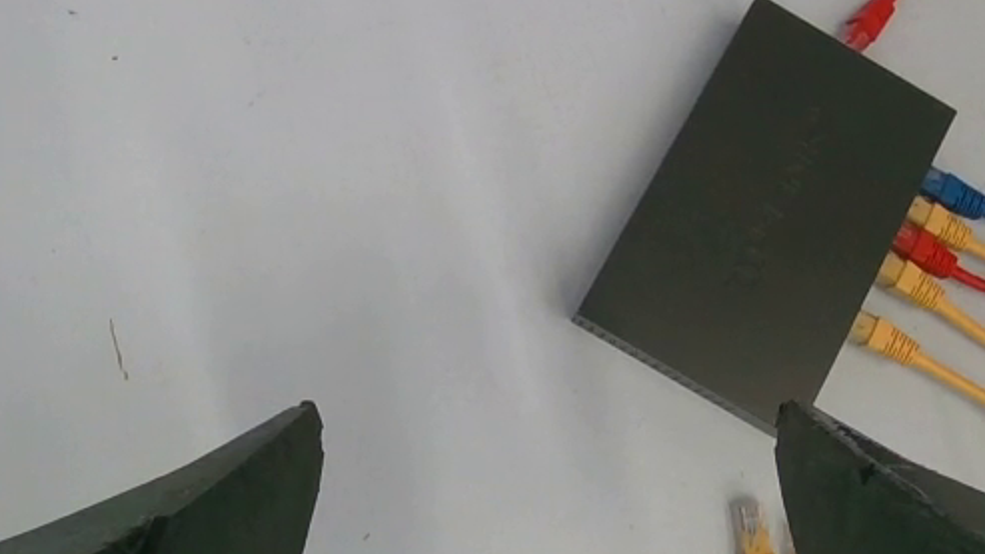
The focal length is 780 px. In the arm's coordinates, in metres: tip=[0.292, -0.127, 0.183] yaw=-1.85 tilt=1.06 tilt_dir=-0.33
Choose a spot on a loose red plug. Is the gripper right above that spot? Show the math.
Loose red plug: at (870, 25)
Where the gripper would land: (517, 446)
Gap right in the picture ~ 0.157 m
Gap up in the picture ~ 0.182 m
Picture right, in the arm's axes = (cos(yaw), sin(yaw)) = (cos(-1.85), sin(-1.85)) = (-0.276, -0.961)
Picture up, in the arm's axes = (-sin(yaw), cos(yaw)) = (0.961, -0.276)
Move = gap right * picture right + gap up * picture up = 0.157 * (-0.276, -0.961) + 0.182 * (0.961, -0.276) = (0.132, -0.201) m
Target = tip + move = (0.292, -0.127) + (0.132, -0.201) = (0.424, -0.328) m
Distance to move = sqrt(0.132**2 + (-0.201)**2) = 0.240 m
Lined up (within 0.02 m)? 0.240 >= 0.02, so no
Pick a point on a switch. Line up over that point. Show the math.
Switch: at (766, 211)
Where the gripper would land: (517, 446)
Gap right in the picture ~ 0.100 m
Gap up in the picture ~ 0.092 m
Picture right, in the arm's axes = (cos(yaw), sin(yaw)) = (cos(-1.85), sin(-1.85)) = (-0.276, -0.961)
Picture up, in the arm's axes = (-sin(yaw), cos(yaw)) = (0.961, -0.276)
Move = gap right * picture right + gap up * picture up = 0.100 * (-0.276, -0.961) + 0.092 * (0.961, -0.276) = (0.061, -0.121) m
Target = tip + move = (0.292, -0.127) + (0.061, -0.121) = (0.353, -0.248) m
Distance to move = sqrt(0.061**2 + (-0.121)**2) = 0.136 m
Lined up before the move (within 0.02 m)? 0.136 >= 0.02, so no
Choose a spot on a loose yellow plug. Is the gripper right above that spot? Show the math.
Loose yellow plug: at (754, 535)
Where the gripper would land: (517, 446)
Gap right in the picture ~ 0.096 m
Gap up in the picture ~ -0.037 m
Picture right, in the arm's axes = (cos(yaw), sin(yaw)) = (cos(-1.85), sin(-1.85)) = (-0.276, -0.961)
Picture up, in the arm's axes = (-sin(yaw), cos(yaw)) = (0.961, -0.276)
Move = gap right * picture right + gap up * picture up = 0.096 * (-0.276, -0.961) + (-0.037) * (0.961, -0.276) = (-0.062, -0.082) m
Target = tip + move = (0.292, -0.127) + (-0.062, -0.082) = (0.230, -0.209) m
Distance to move = sqrt((-0.062)**2 + (-0.082)**2) = 0.103 m
Lined up (within 0.02 m)? 0.103 >= 0.02, so no
